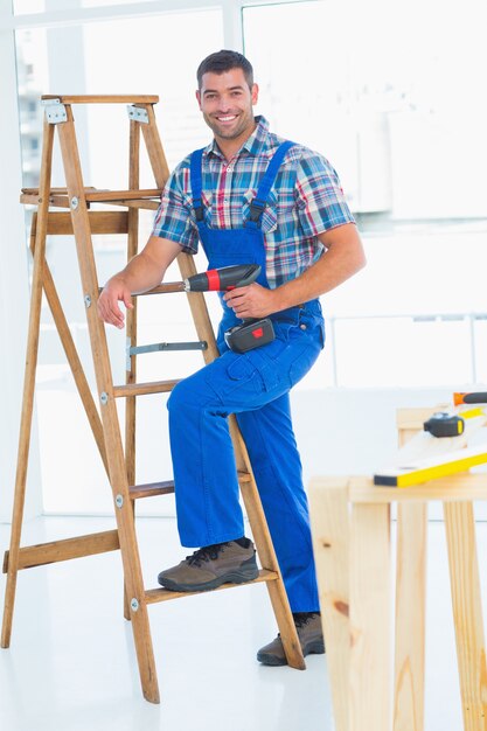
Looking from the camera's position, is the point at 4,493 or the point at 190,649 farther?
the point at 4,493

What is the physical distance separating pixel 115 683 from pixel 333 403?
2.96 m

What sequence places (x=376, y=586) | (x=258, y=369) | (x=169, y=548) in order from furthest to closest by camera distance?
(x=169, y=548), (x=258, y=369), (x=376, y=586)

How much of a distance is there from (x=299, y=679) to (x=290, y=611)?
21 cm

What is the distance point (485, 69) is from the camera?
7.25 metres

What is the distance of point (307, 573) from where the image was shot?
5204mm

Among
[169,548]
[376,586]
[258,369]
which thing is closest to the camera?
[376,586]

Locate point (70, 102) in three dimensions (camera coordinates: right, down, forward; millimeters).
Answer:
(-473, -721, 4958)

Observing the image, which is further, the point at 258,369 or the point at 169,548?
the point at 169,548

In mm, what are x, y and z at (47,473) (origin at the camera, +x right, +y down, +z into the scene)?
(-919, 506, 8482)

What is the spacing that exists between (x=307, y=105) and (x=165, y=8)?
2.41 ft

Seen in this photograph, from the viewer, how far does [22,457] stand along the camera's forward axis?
538 centimetres

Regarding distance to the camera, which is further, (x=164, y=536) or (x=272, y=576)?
(x=164, y=536)

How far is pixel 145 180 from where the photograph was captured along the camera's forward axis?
26.2ft

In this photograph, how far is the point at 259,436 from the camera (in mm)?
5182

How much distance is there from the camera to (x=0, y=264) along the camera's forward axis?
8.26 metres

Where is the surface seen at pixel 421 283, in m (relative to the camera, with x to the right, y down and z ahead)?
(0.74, -0.34, 7.52)

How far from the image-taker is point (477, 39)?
285 inches

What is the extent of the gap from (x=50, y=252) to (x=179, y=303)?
65 cm

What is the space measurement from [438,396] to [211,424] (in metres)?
3.02

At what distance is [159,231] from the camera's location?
5225 mm

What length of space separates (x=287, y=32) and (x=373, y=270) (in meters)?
1.06

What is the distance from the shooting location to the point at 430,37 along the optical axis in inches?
287
